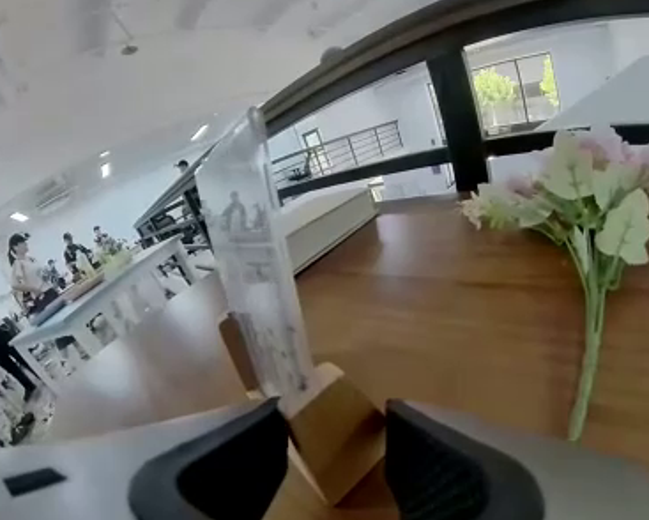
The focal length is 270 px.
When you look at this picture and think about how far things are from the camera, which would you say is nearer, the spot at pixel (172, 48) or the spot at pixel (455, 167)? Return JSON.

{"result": "spot at pixel (455, 167)"}

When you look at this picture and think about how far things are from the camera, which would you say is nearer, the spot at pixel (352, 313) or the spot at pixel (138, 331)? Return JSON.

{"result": "spot at pixel (352, 313)"}

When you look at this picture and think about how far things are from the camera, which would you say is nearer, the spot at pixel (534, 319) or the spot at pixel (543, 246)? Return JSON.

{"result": "spot at pixel (534, 319)"}

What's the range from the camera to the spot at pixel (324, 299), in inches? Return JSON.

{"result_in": 9.8}

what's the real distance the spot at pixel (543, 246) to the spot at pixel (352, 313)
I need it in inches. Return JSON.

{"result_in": 6.7}

